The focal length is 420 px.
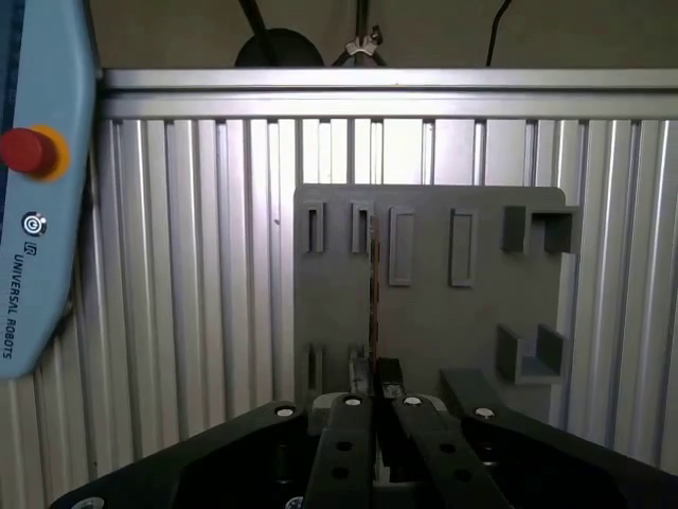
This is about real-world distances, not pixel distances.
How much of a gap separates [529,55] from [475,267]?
1119 millimetres

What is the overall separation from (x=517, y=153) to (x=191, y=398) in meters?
0.325

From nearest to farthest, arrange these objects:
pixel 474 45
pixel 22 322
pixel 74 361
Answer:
pixel 22 322 → pixel 74 361 → pixel 474 45

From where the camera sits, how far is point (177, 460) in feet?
0.287

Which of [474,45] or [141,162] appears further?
[474,45]

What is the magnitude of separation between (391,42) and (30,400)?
1141 mm

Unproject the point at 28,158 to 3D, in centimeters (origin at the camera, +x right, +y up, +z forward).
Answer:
(-19.8, 6.4, 26.4)

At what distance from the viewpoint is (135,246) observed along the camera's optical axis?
0.330 meters

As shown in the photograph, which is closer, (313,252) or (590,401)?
(313,252)

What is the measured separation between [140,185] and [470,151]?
0.843ft

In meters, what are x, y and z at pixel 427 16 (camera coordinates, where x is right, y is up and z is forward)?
(0.240, 0.664, 1.136)

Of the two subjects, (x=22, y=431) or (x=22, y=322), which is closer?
(x=22, y=322)

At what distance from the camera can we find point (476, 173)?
0.322 meters

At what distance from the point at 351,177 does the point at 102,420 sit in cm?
28.8

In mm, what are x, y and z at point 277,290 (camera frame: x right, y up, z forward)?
(-50, -25, 336)

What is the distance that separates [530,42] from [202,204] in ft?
3.928

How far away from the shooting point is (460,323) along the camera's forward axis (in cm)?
32.7

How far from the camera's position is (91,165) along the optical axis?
0.322 m

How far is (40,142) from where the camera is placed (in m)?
0.264

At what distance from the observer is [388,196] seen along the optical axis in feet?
1.029

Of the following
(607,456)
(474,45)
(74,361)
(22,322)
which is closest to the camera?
(607,456)

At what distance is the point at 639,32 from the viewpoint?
3.808 feet

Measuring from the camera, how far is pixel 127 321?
0.338 m
